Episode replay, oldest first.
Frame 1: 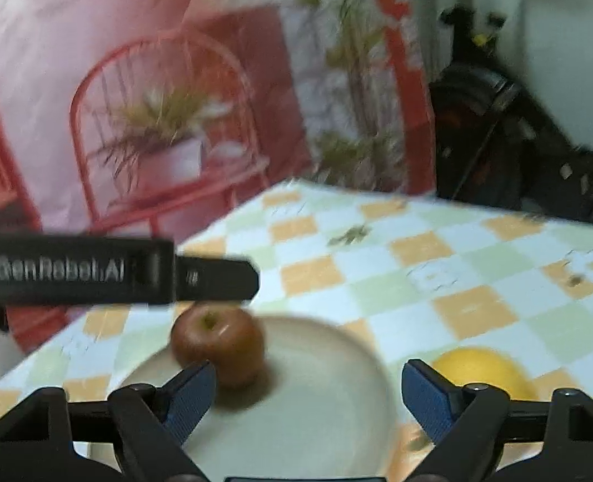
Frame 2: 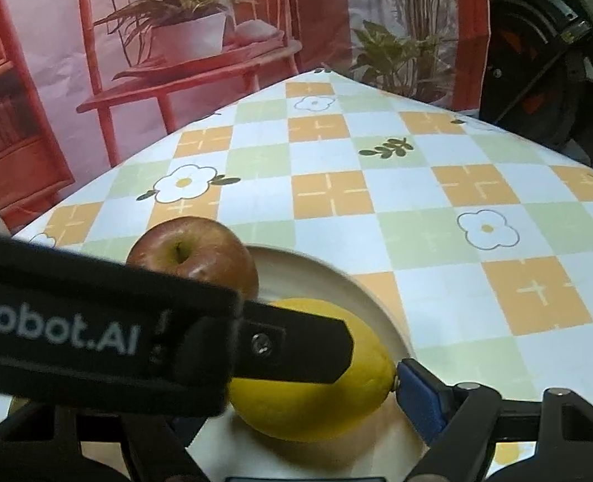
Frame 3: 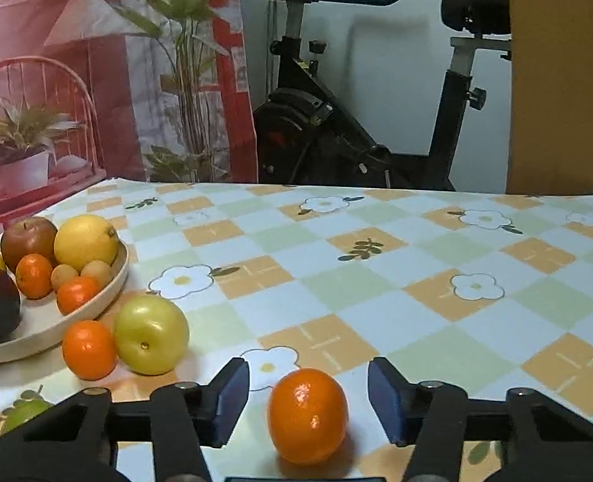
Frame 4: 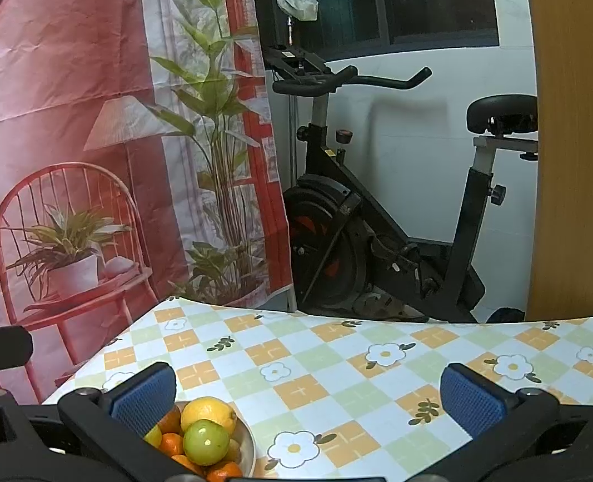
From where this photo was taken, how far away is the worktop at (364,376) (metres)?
The depth is 0.517 m.
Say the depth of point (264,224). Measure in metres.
Approximately 1.340 m.
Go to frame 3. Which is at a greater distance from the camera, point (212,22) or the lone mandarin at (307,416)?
The more distant is point (212,22).
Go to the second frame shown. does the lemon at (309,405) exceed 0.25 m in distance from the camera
No.
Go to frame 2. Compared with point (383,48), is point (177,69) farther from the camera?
No.
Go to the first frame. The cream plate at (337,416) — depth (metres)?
Around 0.230 m.
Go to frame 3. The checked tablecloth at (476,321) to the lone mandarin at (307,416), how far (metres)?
Around 0.145 m.
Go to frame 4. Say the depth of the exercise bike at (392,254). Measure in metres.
Approximately 1.015 m.
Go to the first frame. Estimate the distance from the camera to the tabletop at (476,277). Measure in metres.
I'd say 0.330 m.
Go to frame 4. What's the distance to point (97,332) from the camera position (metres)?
About 1.006 m from the camera.
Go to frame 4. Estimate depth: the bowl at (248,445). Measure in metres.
Somewhere near 0.402 m.
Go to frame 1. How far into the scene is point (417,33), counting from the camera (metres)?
0.990 m.
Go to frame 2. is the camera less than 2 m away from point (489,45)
Yes.
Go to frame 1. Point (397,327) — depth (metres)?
It's about 0.299 m away.
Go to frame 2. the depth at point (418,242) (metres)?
Roughly 0.247 m.
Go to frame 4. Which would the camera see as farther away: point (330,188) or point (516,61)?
Probably point (330,188).
